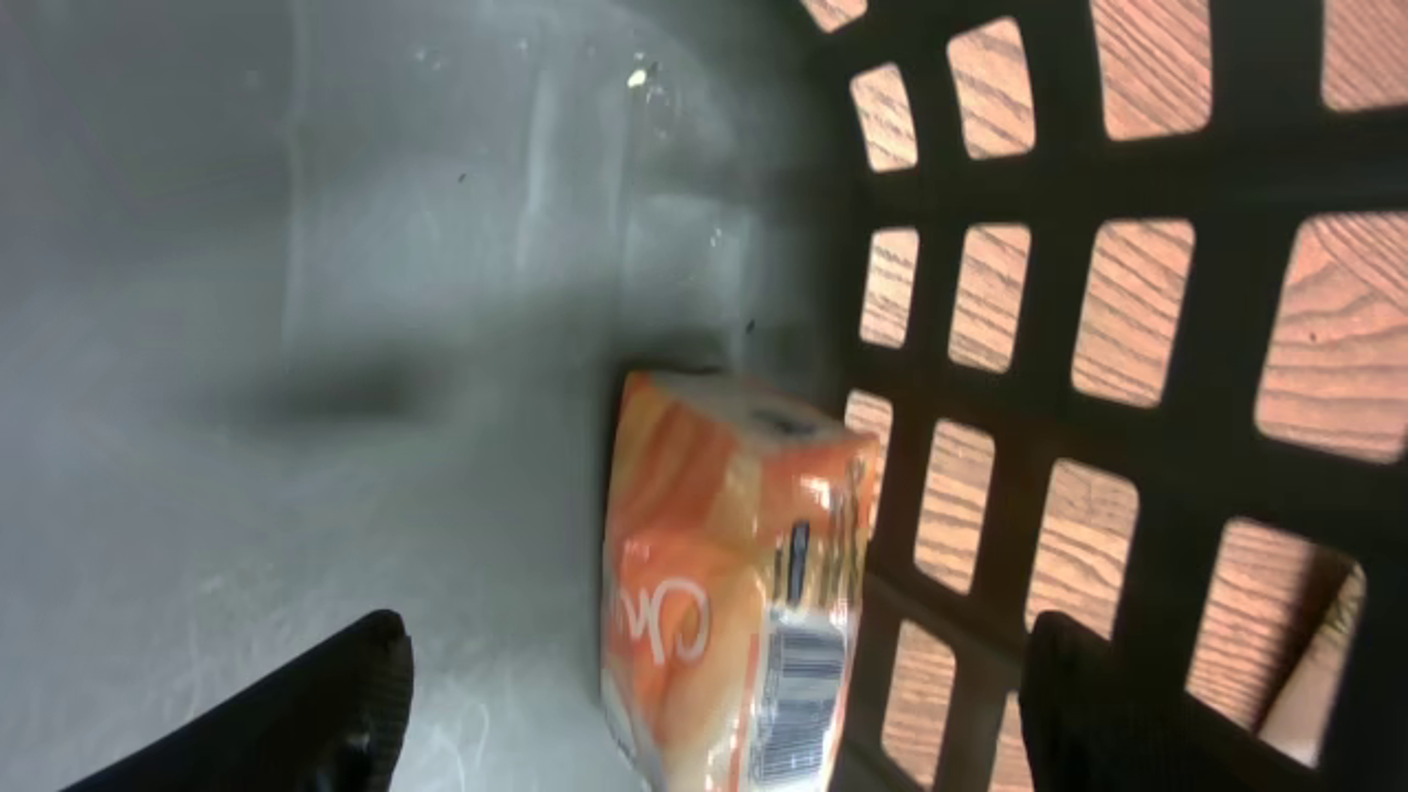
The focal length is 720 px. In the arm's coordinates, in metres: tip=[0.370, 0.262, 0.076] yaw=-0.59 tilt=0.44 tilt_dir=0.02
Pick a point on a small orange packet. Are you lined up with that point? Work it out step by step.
Small orange packet: pixel (740, 504)
Spot straight below the gripper: (677, 616)
Offset right in the picture ≈ 0.007 m
Offset up in the picture ≈ 0.018 m
Picture right, in the arm's axes = (cos(yaw), sin(yaw)) = (cos(-0.59), sin(-0.59)) = (0.831, -0.556)
Picture up, in the arm's axes = (-sin(yaw), cos(yaw)) = (0.556, 0.831)
Move = offset right × picture right + offset up × picture up = 0.007 × (0.831, -0.556) + 0.018 × (0.556, 0.831) = (0.016, 0.011) m
New position = tip + move = (0.370, 0.262) + (0.016, 0.011) = (0.386, 0.273) m
Length of the move = √(0.016² + 0.011²) = 0.019 m
Lined up (within 0.02 m)? 0.019 < 0.02, so yes
